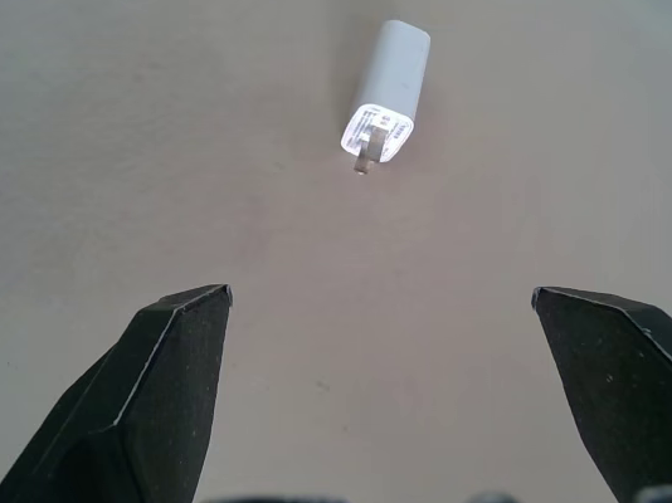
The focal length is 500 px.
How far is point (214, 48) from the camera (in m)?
0.223
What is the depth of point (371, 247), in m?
0.218
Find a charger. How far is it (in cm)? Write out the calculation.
Position in the image: (388, 87)
Opposite edges: (363, 172), (415, 28)
Size in the image = sqrt((415 - 363)^2 + (172 - 28)^2) = 153 px
Actual size ≈ 6.4 cm
Depth = focal length * actual size / size in the image = 500 * 6.4 / 153 = 20.9 cm
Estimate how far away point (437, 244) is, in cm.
22.8
